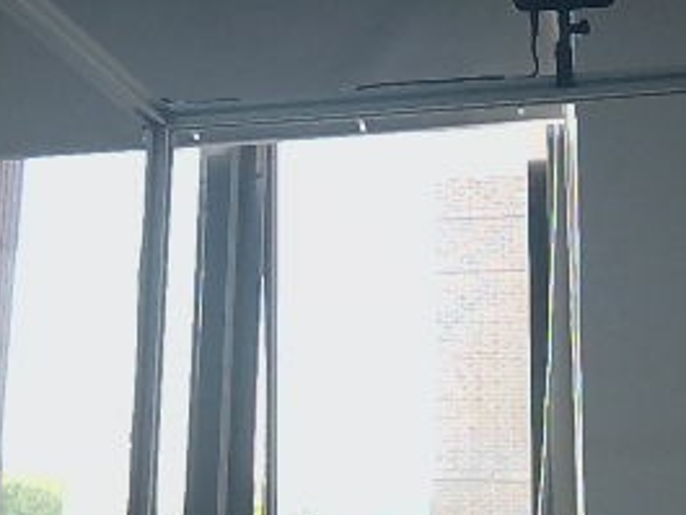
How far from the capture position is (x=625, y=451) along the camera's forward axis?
247.1 cm

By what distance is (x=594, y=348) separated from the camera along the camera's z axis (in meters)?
2.530

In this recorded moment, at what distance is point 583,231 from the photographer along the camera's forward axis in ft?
8.490

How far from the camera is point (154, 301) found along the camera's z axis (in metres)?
1.568

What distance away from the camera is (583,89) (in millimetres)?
1483
